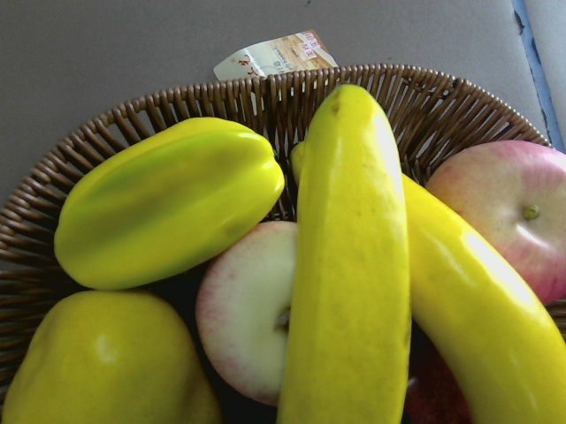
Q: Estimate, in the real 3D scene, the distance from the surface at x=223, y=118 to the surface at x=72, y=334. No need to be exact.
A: 12 cm.
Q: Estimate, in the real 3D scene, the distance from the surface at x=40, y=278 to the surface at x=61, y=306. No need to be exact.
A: 4 cm.
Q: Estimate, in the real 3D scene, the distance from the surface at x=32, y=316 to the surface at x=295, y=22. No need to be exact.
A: 22 cm.
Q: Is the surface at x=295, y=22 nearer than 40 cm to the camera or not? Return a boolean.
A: True
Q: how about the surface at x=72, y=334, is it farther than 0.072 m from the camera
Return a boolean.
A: True
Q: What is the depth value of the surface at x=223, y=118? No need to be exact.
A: 21 cm.
